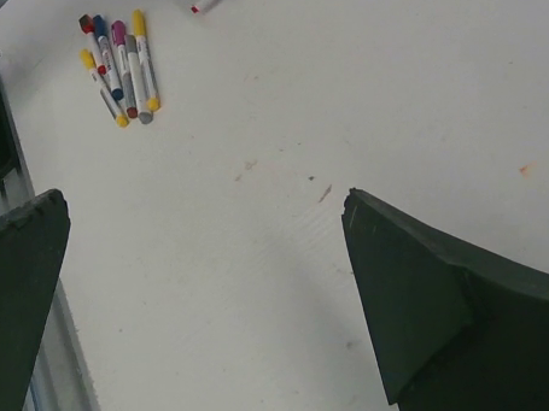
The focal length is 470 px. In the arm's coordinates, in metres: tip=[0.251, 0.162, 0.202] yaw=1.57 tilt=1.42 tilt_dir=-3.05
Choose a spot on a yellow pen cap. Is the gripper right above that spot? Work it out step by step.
Yellow pen cap: at (86, 57)
Going straight down, the gripper lands at: (360, 300)
Gap right in the image ≈ -0.262 m
Gap up in the image ≈ 0.292 m
Image right, in the arm's axes = (cos(yaw), sin(yaw)) = (cos(1.57), sin(1.57)) = (0.001, 1.000)
Image up, in the arm's axes = (-sin(yaw), cos(yaw)) = (-1.000, 0.001)
Move = gap right · image right + gap up · image up = -0.262 · (0.001, 1.000) + 0.292 · (-1.000, 0.001) = (-0.292, -0.262) m
Goal = tip + move = (0.251, 0.162) + (-0.292, -0.262) = (-0.041, -0.100) m
Distance to move = √((-0.292)² + (-0.262)²) = 0.392 m
Lined up (within 0.02 m)? 0.392 ≥ 0.02, so no
